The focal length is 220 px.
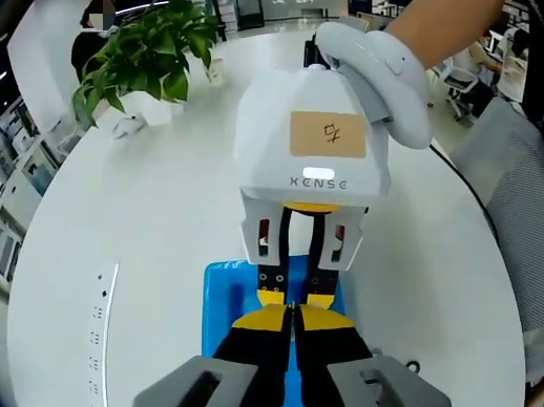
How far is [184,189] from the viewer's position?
34.6 centimetres

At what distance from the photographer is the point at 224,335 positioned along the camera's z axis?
187 millimetres

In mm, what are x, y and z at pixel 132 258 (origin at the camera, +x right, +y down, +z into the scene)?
(-209, 80, 277)

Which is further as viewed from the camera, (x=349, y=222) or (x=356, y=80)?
(x=349, y=222)

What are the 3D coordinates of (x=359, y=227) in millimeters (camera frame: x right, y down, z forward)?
(58, 16, 139)

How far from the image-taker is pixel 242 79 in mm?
620

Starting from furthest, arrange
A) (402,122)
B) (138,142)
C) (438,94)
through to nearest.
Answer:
(438,94), (138,142), (402,122)

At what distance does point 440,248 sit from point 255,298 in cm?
23.5

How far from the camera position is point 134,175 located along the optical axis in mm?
399

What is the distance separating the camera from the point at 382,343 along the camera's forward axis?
0.559ft

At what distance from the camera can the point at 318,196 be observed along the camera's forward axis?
2.96 inches

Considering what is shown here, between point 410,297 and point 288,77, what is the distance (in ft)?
0.785

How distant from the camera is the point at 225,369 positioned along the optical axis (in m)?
0.051

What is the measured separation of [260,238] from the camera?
0.495ft

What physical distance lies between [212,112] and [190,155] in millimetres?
162

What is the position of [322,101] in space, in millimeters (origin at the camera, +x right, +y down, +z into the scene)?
(18, -37, 72)

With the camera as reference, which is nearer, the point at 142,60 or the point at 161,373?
the point at 161,373

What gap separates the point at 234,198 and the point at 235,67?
0.658 m

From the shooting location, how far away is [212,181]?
34.5 centimetres

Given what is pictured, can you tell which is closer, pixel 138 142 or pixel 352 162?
pixel 352 162

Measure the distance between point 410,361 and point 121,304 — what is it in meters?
0.359

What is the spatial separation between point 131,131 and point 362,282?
66.5 centimetres

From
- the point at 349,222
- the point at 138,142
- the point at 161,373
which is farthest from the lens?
the point at 138,142
